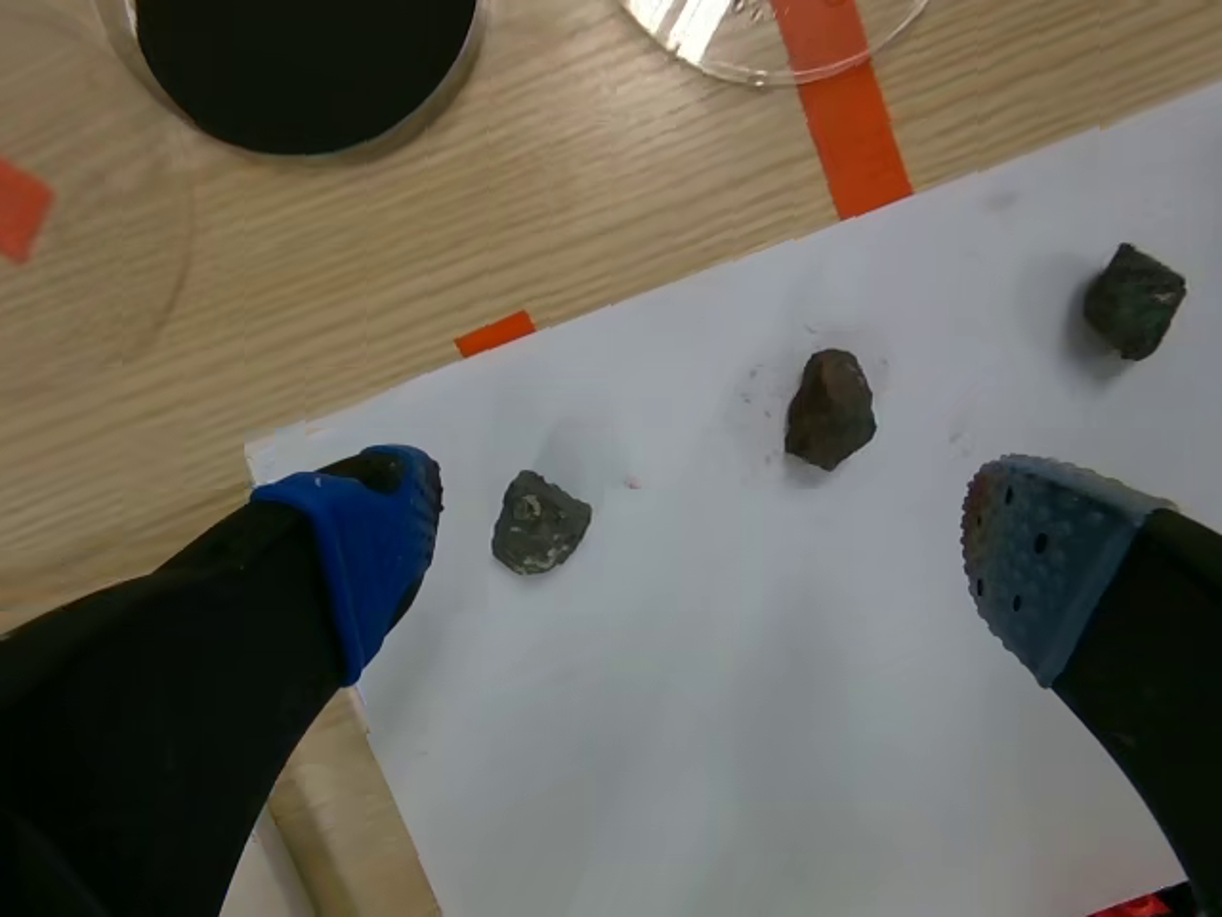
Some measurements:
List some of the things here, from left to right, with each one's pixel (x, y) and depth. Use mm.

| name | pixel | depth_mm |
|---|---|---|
| orange tape strip | [25, 203] | 181 |
| clear petri dish | [96, 222] | 183 |
| black round dish | [273, 77] | 178 |
| orange tape strip | [516, 325] | 191 |
| dark green rock | [539, 524] | 178 |
| white paper sheet | [650, 660] | 203 |
| dark green rock | [831, 419] | 179 |
| orange tape strip | [846, 113] | 188 |
| dark green rock | [1135, 302] | 180 |

